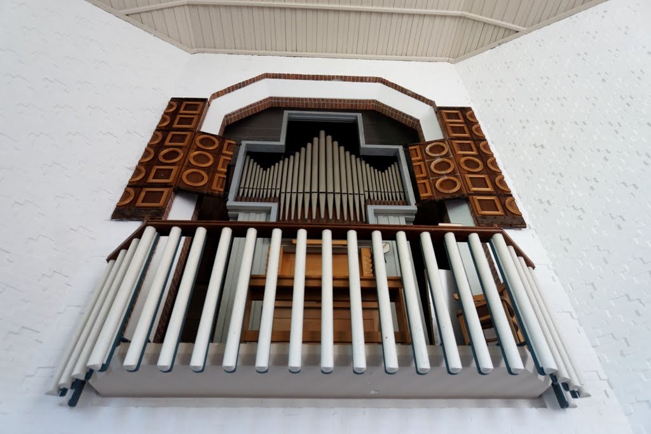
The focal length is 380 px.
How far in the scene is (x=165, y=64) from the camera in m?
4.87

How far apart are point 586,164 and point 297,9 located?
13.1ft

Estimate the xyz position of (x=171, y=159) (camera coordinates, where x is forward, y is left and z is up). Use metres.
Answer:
(3.79, 1.52, 0.57)

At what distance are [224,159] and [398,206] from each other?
1.84 meters

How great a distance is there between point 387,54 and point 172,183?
143 inches

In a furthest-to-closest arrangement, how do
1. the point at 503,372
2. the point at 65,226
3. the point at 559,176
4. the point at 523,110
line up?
the point at 523,110, the point at 559,176, the point at 65,226, the point at 503,372

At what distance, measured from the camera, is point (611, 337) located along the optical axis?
2506 millimetres

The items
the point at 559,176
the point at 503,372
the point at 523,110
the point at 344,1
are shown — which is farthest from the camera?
the point at 344,1

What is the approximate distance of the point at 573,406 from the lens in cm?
219

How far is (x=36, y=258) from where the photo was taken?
258cm

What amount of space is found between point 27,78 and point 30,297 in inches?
74.3

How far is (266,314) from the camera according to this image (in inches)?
78.7

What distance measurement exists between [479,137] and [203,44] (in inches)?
153

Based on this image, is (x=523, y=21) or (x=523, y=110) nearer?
(x=523, y=110)

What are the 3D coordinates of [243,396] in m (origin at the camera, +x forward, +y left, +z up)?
(2.23, 0.48, -1.05)

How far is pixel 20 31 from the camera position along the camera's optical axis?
131 inches

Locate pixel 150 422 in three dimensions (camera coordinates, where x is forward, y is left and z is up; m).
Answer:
(2.12, 0.96, -1.13)

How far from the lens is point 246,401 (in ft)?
7.27

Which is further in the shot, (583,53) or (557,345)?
(583,53)

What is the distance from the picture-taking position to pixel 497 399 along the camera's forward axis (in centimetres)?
227

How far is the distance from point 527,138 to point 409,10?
100.0 inches

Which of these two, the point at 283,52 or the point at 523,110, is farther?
the point at 283,52

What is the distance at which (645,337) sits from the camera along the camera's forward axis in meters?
2.39
